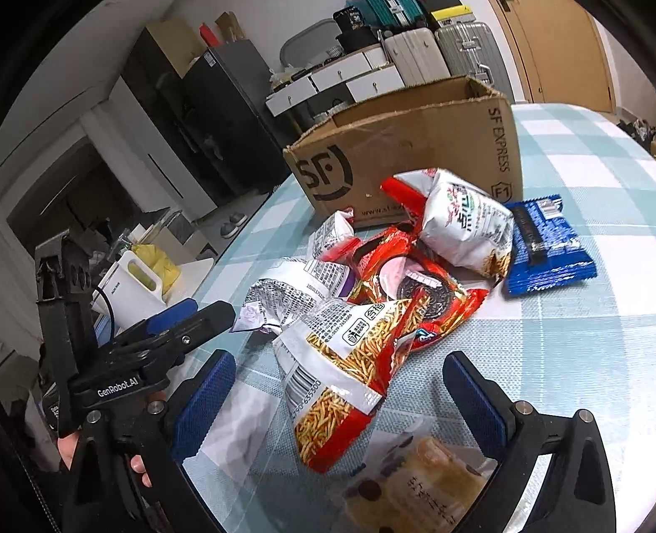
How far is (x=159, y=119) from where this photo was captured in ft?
7.547

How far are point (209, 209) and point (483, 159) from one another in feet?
11.918

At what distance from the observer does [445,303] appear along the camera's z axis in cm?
14.0

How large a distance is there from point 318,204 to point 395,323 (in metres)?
0.174

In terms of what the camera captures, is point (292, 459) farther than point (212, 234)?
No

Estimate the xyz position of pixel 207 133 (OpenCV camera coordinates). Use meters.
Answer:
(-1.308, -1.449, 2.292)

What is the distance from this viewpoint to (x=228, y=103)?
187.9 cm

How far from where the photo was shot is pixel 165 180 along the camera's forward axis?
3032 mm

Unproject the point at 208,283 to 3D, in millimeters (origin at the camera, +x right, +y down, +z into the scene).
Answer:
(-219, 28, 433)

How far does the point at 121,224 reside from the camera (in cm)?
145.1

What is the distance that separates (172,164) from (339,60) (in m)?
2.581

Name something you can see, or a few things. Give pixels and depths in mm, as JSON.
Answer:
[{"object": "white-and-red bag", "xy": [460, 219], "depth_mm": 130}, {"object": "blue pack", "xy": [544, 248], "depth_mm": 126}, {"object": "white appliance", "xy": [134, 286], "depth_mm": 637}, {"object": "box", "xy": [410, 144], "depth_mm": 182}, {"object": "red cookie bag", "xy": [414, 286], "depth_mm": 148}]

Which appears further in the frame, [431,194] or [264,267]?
[264,267]

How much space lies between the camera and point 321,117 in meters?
1.832

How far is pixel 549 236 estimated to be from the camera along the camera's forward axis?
12.8cm

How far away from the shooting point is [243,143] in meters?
2.217

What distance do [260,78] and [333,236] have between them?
2.480 meters

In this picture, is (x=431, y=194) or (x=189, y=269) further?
(x=189, y=269)
